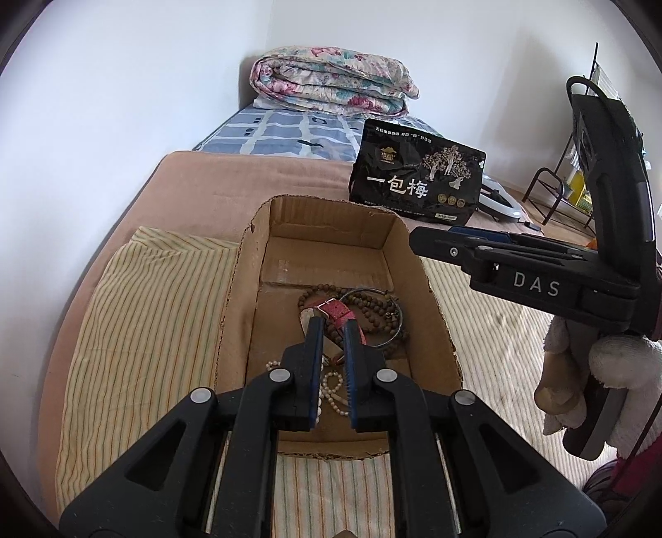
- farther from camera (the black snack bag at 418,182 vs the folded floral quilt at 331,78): the folded floral quilt
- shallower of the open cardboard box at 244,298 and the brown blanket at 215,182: the open cardboard box
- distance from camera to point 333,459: 4.4 inches
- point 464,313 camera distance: 11.5 inches
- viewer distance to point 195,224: 12.7 inches
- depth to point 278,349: 8.7 inches
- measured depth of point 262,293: 10.2 inches
